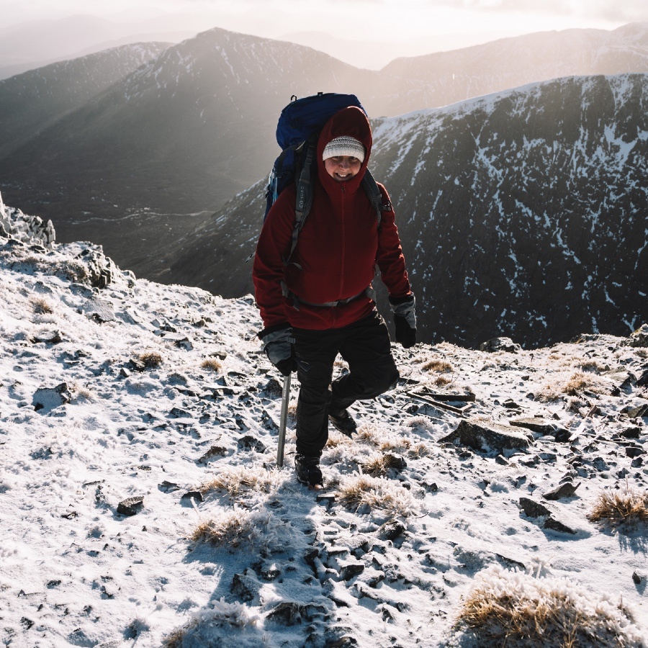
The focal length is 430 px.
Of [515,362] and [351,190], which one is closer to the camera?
[351,190]

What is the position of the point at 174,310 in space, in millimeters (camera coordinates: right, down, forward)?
(-4425, -395, 12742)

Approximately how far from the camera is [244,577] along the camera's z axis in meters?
3.26

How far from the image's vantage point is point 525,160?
235 feet

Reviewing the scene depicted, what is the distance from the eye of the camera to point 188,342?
993 cm

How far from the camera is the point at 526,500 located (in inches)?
168

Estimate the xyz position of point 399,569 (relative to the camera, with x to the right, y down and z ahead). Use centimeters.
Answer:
(60, 196, 344)

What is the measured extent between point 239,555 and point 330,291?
2476 mm

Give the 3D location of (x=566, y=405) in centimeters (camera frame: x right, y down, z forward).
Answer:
(427, 143, 758)

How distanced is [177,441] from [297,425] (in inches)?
71.7

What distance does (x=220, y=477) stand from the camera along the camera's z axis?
4.55 metres

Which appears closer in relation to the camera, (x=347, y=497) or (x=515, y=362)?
(x=347, y=497)

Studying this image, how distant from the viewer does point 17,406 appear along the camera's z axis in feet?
18.2

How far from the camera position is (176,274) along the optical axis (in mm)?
74562

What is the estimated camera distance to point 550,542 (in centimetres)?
370

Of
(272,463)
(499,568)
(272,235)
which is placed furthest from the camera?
(272,463)

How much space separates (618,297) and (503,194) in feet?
77.3

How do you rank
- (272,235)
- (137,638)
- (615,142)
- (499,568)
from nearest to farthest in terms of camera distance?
1. (137,638)
2. (499,568)
3. (272,235)
4. (615,142)

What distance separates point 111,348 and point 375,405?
17.1 feet

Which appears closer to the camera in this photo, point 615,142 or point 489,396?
point 489,396

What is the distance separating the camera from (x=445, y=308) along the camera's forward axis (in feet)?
192

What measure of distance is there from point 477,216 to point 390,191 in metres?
14.5

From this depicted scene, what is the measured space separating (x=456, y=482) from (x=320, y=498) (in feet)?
5.35
